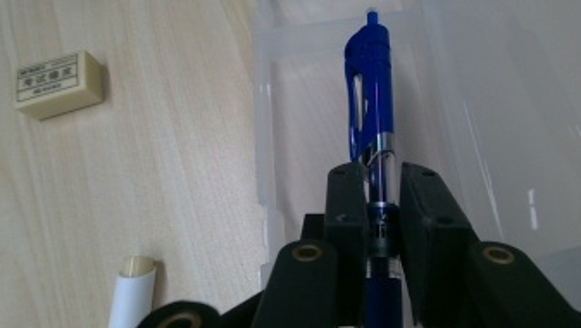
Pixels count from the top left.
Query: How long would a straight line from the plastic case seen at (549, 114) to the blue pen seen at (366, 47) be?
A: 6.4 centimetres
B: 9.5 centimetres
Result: B
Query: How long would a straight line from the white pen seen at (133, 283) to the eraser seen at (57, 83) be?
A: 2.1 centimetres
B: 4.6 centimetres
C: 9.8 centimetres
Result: C
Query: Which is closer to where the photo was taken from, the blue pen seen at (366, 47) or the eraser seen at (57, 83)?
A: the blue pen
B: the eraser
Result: A
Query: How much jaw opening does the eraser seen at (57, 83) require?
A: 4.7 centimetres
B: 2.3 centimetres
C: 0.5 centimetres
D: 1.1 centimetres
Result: B
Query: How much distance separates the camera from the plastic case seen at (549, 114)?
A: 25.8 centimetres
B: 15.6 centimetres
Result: B
